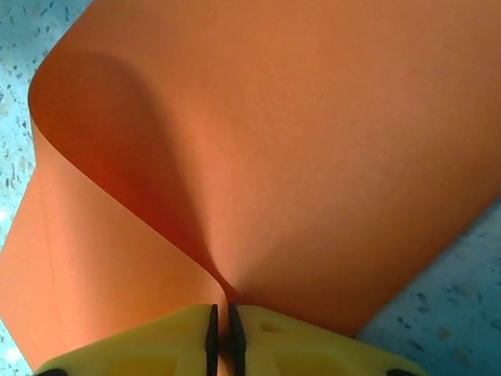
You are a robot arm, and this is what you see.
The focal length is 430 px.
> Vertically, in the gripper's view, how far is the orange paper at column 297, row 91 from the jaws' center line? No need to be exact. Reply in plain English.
The end-effector-frame vertical offset from the gripper line to the orange paper at column 297, row 91 comes out to 5 centimetres up.
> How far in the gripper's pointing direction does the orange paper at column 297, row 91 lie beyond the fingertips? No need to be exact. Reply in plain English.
Looking down the gripper's axis, the fingertips are behind the orange paper at column 297, row 91 by 1 centimetre.
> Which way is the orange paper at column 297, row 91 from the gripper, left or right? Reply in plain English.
Relative to the gripper, the orange paper at column 297, row 91 is on the right.
